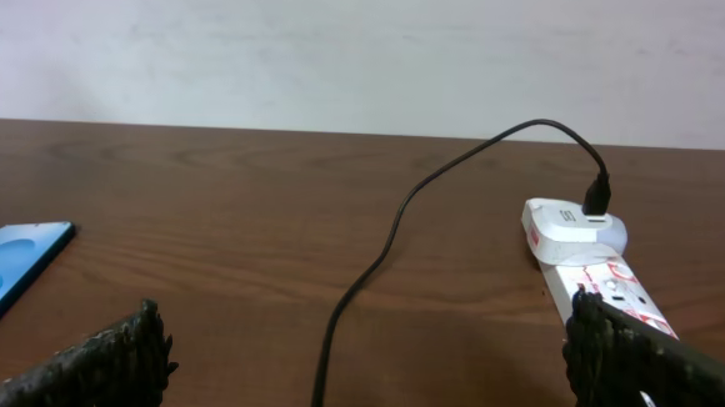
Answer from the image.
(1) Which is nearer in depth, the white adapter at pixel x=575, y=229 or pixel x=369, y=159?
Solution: I'd say the white adapter at pixel x=575, y=229.
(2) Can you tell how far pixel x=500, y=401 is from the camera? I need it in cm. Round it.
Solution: Roughly 26 cm.
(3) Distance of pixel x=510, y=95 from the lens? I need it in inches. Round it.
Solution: The camera is 23 in from pixel x=510, y=95.
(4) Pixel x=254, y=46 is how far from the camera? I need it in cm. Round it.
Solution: Depth: 57 cm.
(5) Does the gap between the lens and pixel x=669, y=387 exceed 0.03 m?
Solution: yes
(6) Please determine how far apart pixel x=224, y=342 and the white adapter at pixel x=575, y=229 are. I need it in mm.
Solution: The distance is about 283 mm.
